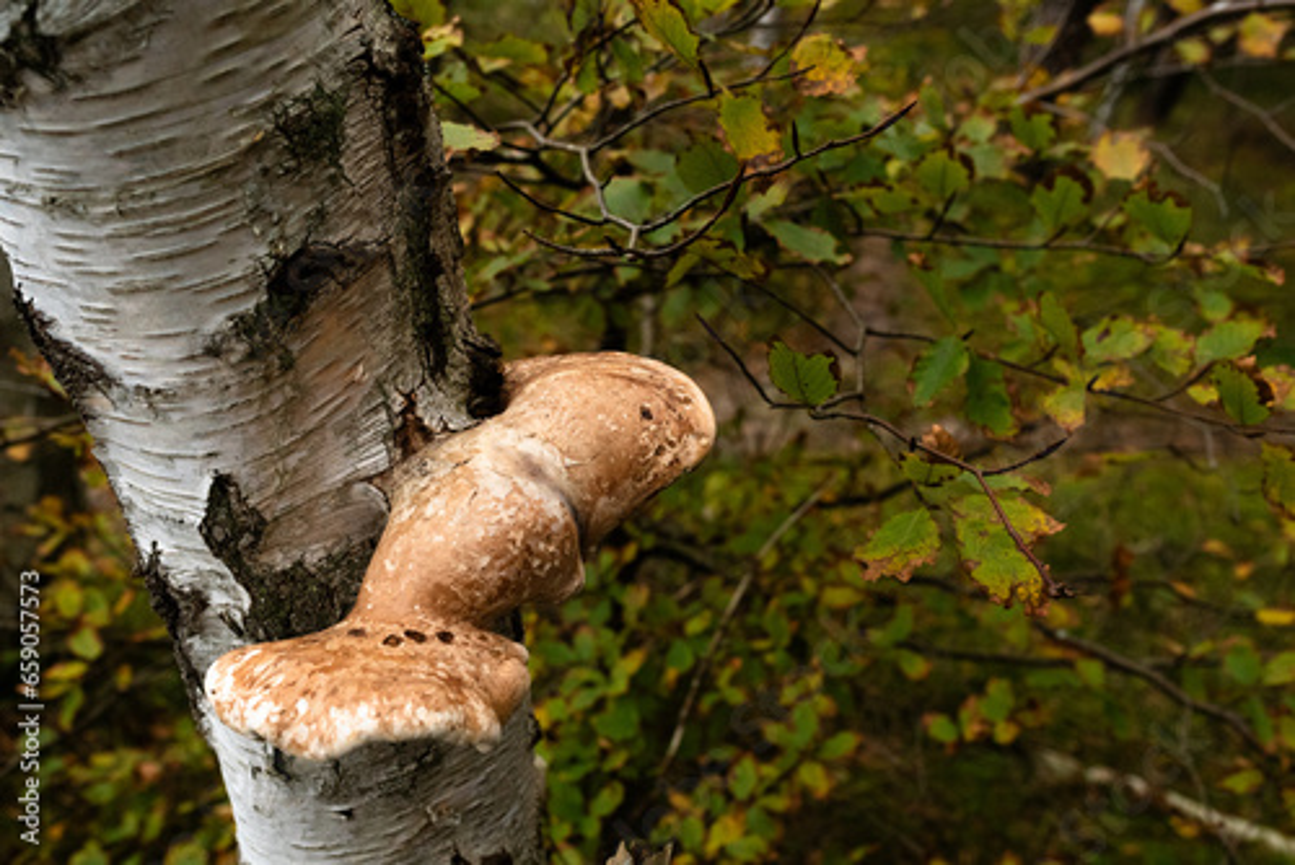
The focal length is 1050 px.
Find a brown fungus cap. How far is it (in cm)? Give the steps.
Pixel: (472, 560)
Edge pixels: (281, 747), (669, 369)
Size in pixels = √((669 − 281)² + (747 − 369)²) = 542 px
True size ≈ 21.2 cm
Distance from the camera = focal length × true size ÷ size in pixels = 1050 × 21.2 ÷ 542 = 41.1 cm
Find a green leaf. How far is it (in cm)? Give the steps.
Pixel: (1001, 547)
Edge pixels: (975, 495), (1037, 612)
Size in pixels = √((1037 − 975)² + (612 − 495)²) = 132 px
True size ≈ 5.7 cm
Distance from the camera = focal length × true size ÷ size in pixels = 1050 × 5.7 ÷ 132 = 45.3 cm
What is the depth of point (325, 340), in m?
0.411
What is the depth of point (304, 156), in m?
0.374
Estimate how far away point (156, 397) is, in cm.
40.6
